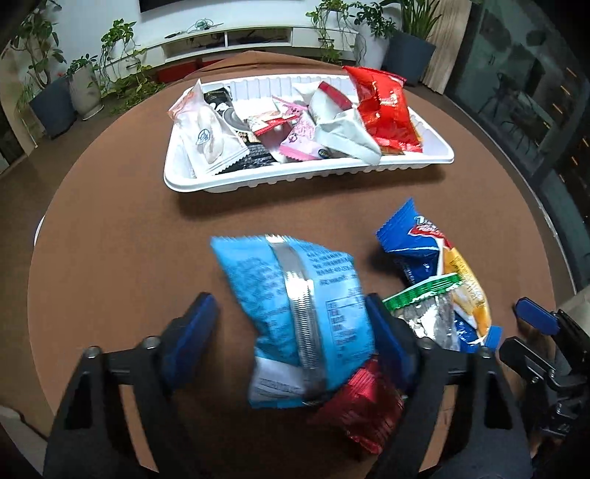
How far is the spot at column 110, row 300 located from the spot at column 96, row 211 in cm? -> about 10.6 centimeters
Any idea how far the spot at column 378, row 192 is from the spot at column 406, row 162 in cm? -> about 4.0 centimeters
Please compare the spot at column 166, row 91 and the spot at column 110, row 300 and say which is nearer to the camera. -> the spot at column 110, row 300
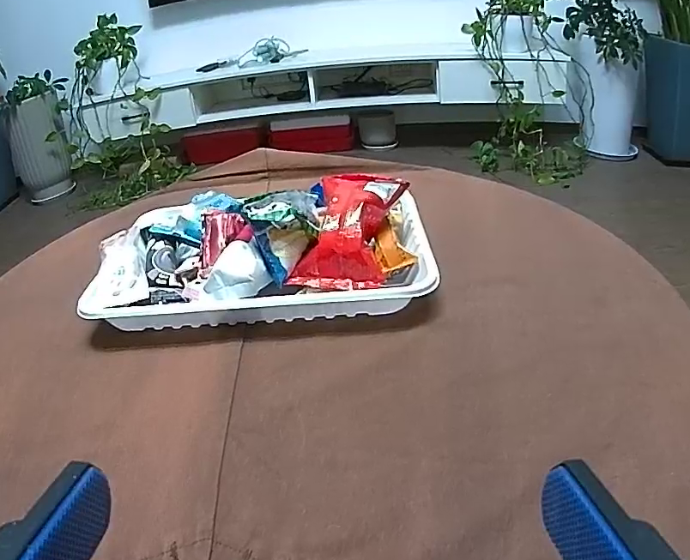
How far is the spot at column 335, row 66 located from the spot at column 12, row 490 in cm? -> about 190.4 centimeters
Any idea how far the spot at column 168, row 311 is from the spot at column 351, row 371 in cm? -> about 13.7 centimeters
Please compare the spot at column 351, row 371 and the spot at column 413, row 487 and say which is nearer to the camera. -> the spot at column 413, row 487
